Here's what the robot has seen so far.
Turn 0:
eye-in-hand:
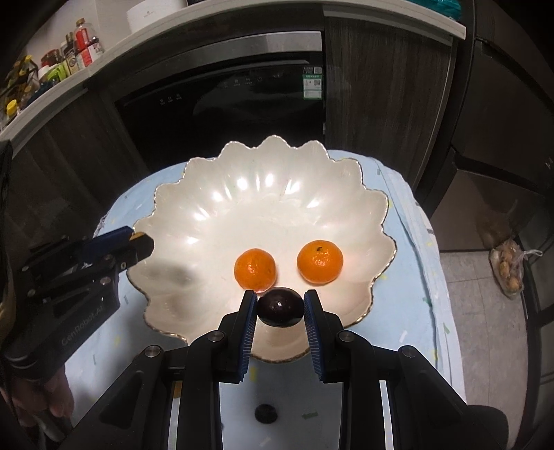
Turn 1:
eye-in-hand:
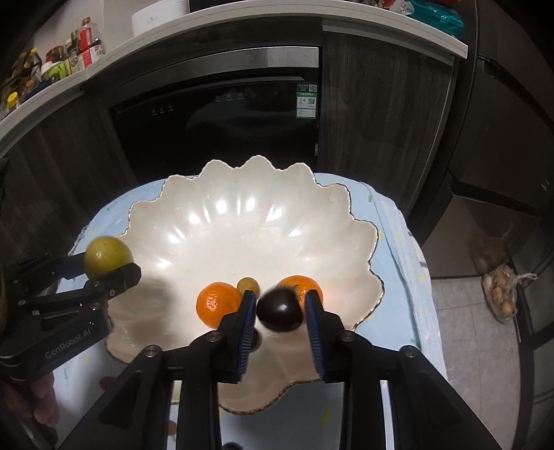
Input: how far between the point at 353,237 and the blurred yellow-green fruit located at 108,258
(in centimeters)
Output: approximately 21.7 cm
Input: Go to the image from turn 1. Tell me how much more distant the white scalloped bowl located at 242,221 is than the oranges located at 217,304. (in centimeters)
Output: approximately 10.7 cm
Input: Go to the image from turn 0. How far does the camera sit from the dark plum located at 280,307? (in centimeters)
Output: approximately 11.0 cm
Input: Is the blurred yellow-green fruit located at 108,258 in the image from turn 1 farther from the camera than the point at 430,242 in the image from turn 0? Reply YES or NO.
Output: NO
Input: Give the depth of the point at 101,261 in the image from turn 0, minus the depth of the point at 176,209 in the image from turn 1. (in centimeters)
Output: -15.9 cm
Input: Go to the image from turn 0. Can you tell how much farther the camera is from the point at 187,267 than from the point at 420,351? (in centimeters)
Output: approximately 8.0 cm
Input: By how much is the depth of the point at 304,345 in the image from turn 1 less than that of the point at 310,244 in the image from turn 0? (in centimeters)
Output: 4.6 cm
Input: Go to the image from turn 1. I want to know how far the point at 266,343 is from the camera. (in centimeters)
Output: approximately 17.9 cm
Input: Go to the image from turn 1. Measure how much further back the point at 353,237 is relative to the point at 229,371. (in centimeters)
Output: approximately 13.7 cm
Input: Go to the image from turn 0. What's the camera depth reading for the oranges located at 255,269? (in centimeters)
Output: approximately 19.9 cm
